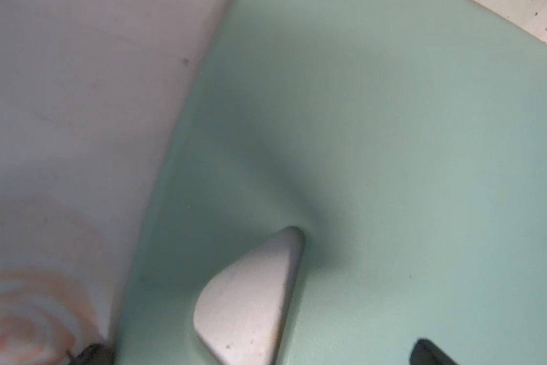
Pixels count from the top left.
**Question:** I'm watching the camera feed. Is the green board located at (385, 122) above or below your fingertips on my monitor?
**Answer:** In the photo, the green board located at (385, 122) is above the fingertips.

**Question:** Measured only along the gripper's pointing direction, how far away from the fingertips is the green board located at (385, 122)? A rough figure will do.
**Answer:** The fingertips would draw even with the green board located at (385, 122) after a forward move of 5 centimetres.

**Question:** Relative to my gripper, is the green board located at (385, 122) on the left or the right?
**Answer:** With respect to the fingers, the green board located at (385, 122) is located on the right.

